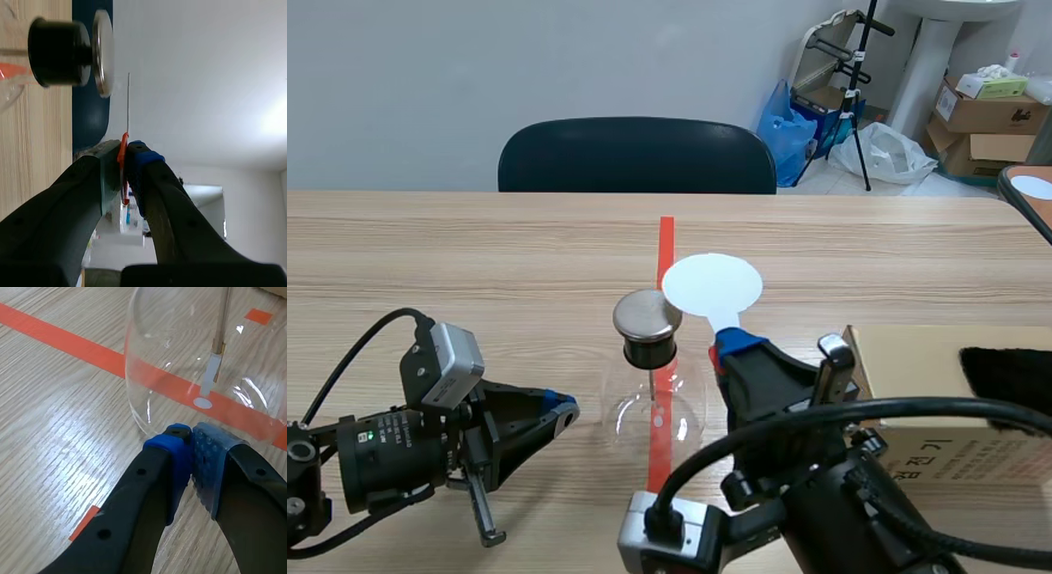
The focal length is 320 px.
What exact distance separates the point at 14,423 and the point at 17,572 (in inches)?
3.42

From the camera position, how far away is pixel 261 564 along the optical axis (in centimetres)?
9.8

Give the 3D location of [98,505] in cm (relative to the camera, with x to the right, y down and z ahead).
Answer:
(-2.2, 3.7, 16.3)

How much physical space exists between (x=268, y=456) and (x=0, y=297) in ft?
0.841

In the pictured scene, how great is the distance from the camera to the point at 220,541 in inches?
5.86

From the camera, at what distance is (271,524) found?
0.296 feet

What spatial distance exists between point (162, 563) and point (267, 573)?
2.38 inches

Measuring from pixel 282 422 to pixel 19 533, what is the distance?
158 mm

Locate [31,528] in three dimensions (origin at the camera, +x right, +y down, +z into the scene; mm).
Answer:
(-53, 47, 158)

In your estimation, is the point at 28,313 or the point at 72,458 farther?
the point at 28,313

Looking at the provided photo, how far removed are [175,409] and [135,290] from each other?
5.65 inches

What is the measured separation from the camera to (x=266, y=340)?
239mm

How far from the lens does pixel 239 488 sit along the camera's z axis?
0.354 feet

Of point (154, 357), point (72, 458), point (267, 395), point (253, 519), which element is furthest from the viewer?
point (154, 357)

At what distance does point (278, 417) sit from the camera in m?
0.193

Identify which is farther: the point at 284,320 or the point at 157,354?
the point at 284,320

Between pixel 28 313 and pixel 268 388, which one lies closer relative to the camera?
pixel 268 388

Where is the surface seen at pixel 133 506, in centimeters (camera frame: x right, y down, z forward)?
(-0.3, 2.1, 8.9)

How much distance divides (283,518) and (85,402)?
14.8cm

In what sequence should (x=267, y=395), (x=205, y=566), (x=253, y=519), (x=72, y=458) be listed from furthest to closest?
(x=267, y=395), (x=72, y=458), (x=205, y=566), (x=253, y=519)

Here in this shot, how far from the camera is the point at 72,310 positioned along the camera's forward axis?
26.7 cm

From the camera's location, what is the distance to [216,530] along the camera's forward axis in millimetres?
152

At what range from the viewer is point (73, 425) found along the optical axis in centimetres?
19.4
